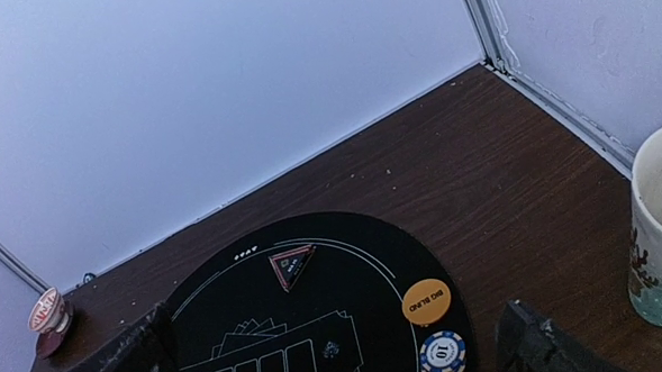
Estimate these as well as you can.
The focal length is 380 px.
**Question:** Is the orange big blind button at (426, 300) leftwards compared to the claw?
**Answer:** no

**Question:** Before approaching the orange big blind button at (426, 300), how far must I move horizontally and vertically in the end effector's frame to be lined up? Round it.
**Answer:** Move 8 cm to the right and 19 cm down.

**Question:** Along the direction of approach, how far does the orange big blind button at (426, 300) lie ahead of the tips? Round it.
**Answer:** 17 cm in the pointing direction.

